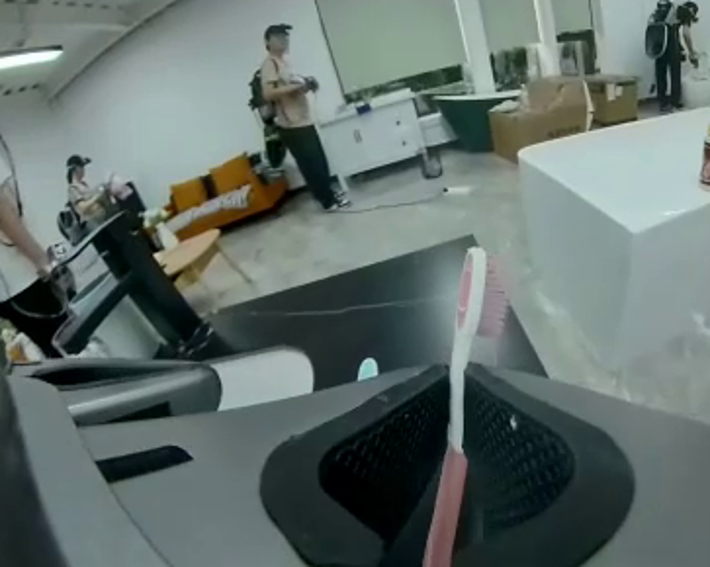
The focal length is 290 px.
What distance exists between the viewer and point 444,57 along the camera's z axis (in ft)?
8.63

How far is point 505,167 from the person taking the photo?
214.0 centimetres

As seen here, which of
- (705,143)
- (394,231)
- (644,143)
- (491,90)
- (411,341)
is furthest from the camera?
(491,90)

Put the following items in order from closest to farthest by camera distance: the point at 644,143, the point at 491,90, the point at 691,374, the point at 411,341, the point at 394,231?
the point at 411,341, the point at 691,374, the point at 644,143, the point at 394,231, the point at 491,90

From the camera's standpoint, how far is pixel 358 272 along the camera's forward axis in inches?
14.70

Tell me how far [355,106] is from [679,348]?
3117 mm

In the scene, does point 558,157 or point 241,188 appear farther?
point 241,188

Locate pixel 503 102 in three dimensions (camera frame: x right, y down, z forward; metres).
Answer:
(1.260, -1.632, 2.096)

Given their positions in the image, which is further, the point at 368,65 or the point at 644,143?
the point at 368,65

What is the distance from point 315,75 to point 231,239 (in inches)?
77.82

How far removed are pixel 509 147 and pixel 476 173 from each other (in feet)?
1.25

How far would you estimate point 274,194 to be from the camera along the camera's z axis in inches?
126.37

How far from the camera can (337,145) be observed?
9.260ft

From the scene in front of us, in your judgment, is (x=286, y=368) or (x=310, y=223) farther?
(x=310, y=223)

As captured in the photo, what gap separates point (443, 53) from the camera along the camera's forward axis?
102.70 inches

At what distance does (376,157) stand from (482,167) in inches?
43.14

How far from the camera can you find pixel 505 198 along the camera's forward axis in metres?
1.77

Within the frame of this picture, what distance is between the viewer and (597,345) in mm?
755

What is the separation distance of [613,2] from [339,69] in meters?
3.51

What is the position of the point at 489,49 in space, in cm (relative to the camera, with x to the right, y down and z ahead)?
(136.5, -265.4, 244.6)

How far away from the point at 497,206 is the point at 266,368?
1822 mm

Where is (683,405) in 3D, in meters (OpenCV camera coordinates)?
(0.899, 0.436, 0.511)

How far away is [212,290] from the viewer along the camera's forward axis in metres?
2.41
